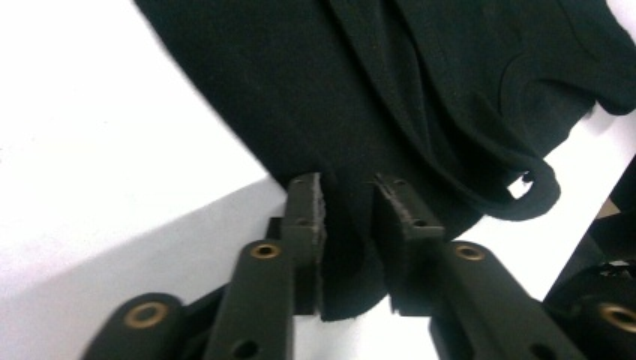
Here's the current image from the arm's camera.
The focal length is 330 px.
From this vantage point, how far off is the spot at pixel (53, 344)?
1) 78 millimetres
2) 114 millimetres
1
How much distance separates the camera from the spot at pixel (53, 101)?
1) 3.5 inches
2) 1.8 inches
1
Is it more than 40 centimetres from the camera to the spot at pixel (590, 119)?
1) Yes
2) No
2
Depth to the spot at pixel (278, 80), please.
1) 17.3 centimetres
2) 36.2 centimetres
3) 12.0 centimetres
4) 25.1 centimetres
3
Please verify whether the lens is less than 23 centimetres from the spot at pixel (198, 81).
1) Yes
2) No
1
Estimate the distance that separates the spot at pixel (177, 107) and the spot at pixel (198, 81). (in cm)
1.2 centimetres
